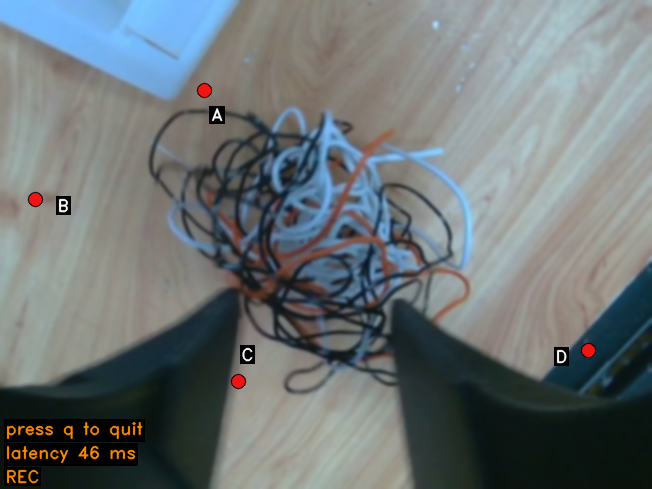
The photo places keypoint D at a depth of 22 centimetres.
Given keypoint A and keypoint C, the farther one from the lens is keypoint C.
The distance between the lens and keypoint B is 21 centimetres.
